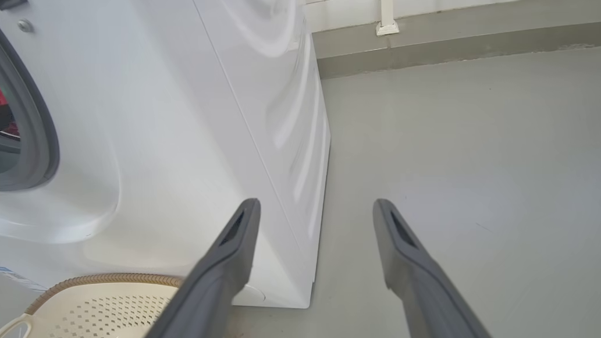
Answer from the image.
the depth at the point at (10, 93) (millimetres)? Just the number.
213
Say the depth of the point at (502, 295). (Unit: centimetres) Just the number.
38.0
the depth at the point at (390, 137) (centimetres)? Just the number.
69.4
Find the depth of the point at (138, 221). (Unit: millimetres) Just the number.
287
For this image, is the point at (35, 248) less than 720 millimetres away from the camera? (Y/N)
Y
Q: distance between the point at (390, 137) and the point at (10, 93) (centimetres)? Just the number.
64.9
